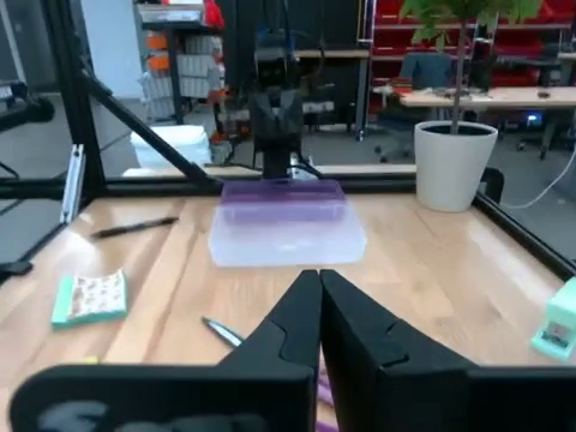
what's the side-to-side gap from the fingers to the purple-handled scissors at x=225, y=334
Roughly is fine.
Should be 7 cm left.
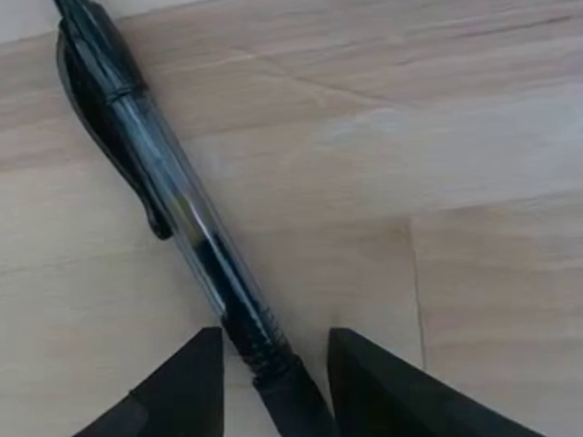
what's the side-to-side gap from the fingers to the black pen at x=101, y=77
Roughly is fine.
Should be 3 cm left.
